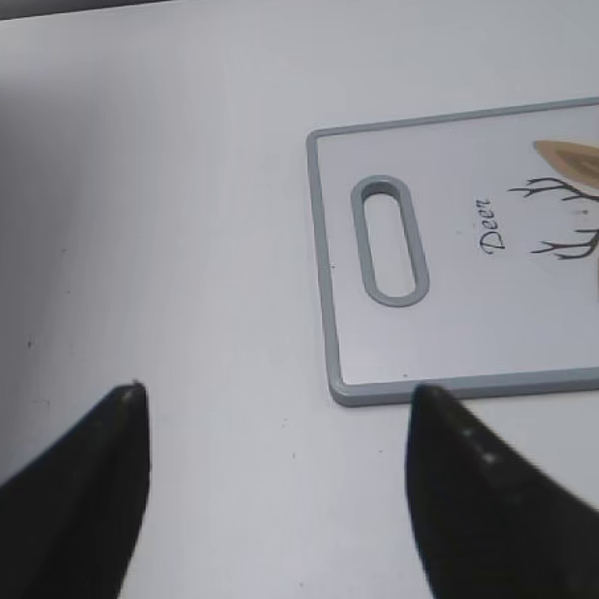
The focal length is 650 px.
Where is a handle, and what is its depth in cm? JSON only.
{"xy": [381, 184], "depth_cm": 44.8}
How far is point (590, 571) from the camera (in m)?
0.065
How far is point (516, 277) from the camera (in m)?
0.387
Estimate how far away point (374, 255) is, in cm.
41.2
